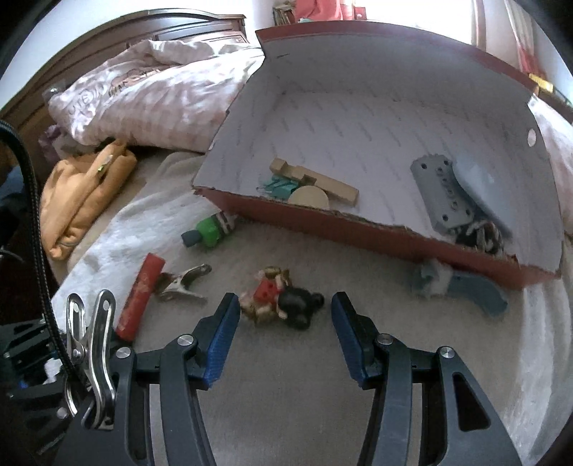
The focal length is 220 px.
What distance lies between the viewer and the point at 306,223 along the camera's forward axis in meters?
0.135

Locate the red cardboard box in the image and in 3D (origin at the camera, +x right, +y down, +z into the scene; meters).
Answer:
(358, 226), at (0.037, -0.008, 0.110)

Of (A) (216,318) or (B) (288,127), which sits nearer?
(A) (216,318)

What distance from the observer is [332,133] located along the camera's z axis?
0.181 m

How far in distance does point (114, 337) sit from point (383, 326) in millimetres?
175

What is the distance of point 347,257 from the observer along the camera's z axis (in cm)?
14.1

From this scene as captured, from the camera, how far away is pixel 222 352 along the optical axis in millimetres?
81

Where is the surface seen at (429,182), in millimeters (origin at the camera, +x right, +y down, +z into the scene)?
(109, -45, 138)

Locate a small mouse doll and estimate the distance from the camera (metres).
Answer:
[281,302], 0.111 metres

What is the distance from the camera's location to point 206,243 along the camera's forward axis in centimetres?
15.6

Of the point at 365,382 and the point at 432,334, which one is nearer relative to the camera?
the point at 365,382

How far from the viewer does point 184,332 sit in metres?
0.123

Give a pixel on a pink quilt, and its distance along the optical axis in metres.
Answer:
(154,96), 0.266 metres

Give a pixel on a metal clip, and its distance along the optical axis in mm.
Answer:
(182,281), 139 mm

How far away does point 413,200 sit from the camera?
0.471 feet

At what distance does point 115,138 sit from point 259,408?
0.516 meters

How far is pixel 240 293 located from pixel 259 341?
0.035 metres

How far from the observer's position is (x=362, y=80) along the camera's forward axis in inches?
6.60

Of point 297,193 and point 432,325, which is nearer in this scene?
point 432,325

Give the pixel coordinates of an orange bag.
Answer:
(82, 197)

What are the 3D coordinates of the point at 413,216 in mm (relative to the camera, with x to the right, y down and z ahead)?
(92, -18, 141)

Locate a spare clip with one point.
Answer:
[91, 358]

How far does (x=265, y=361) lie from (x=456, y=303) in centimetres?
12.4
